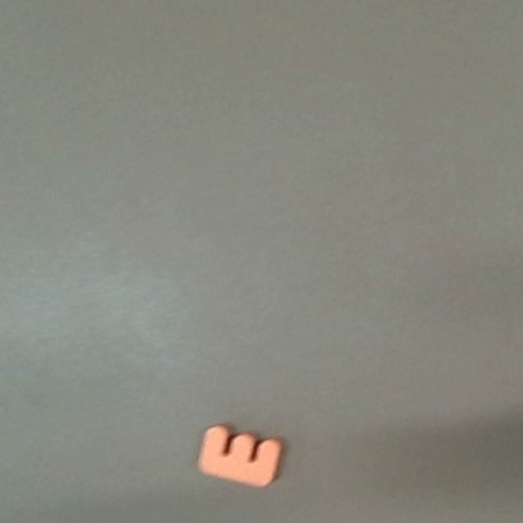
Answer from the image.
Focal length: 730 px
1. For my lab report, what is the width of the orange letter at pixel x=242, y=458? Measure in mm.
That'd be about 22 millimetres.
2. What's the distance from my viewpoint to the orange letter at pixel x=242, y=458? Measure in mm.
Estimated at 308 millimetres.
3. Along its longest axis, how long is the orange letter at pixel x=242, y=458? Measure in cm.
around 3.4 centimetres
